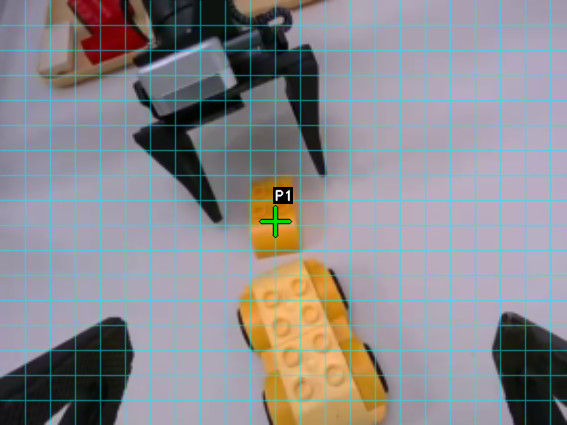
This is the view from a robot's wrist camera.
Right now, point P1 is 16 cm from the gripper tips.
